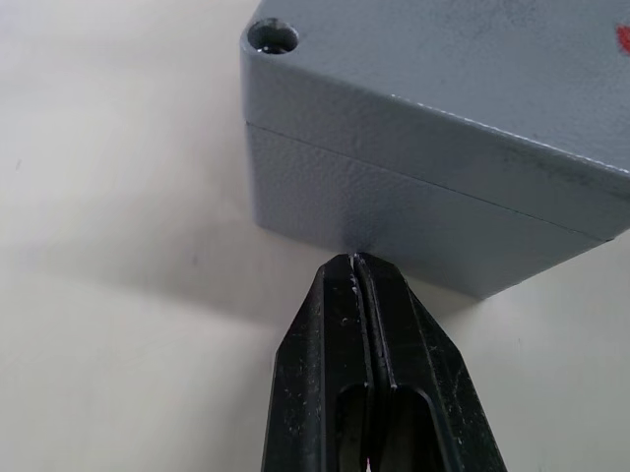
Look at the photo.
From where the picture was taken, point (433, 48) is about 6.3 centimetres away.
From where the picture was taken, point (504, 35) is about 6.9 centimetres away.
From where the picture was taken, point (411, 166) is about 6.6 centimetres away.
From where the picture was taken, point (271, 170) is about 7.7 centimetres away.
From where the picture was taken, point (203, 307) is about 9.6 centimetres away.
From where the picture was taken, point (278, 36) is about 6.0 centimetres away.
